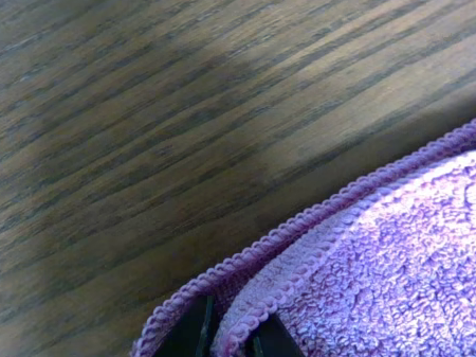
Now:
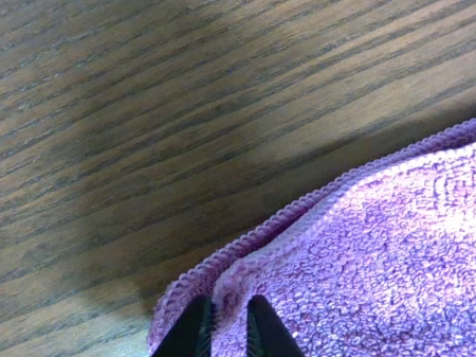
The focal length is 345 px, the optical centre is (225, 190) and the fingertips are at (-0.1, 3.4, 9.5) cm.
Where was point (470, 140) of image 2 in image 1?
out of view
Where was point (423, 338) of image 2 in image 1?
out of view
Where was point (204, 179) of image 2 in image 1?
[184, 203]
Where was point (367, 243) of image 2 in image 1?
[383, 266]
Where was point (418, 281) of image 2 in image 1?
[450, 308]
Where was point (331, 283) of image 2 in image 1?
[342, 317]
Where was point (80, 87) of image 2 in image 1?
[27, 104]
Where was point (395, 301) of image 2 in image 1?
[422, 333]
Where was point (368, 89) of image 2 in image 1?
[374, 79]
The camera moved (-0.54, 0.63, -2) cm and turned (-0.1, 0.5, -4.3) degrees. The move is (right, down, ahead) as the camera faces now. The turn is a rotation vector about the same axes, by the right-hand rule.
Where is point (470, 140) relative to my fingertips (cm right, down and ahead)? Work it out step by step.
Same point in image 1: out of view, so can't triangulate
Depth by eye: about 11.2 cm
Right of the camera = (x - centre x) * depth / focal length = (470 - 225) * 11.2 / 345 = 8.0 cm
Down from the camera = (y - centre y) * depth / focal length = (140 - 190) * 11.2 / 345 = -1.6 cm
From the fingertips = (right, down, depth) - fingertips = (8.0, -1.6, 11.2) - (-0.1, 3.4, 9.5) = (8.1, -5.0, 1.7) cm
Is that point where the fingertips would close? no
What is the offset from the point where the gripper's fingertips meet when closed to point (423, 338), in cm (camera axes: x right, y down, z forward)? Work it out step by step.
Same point in image 1: out of view, so can't triangulate
Depth by eye: about 11.2 cm
Right of the camera = (x - centre x) * depth / focal length = (423 - 225) * 11.2 / 345 = 6.4 cm
Down from the camera = (y - centre y) * depth / focal length = (338 - 190) * 11.2 / 345 = 4.8 cm
From the fingertips = (right, down, depth) - fingertips = (6.4, 4.8, 11.2) - (-0.1, 3.4, 9.5) = (6.5, 1.4, 1.7) cm
Is that point where the fingertips would close? no
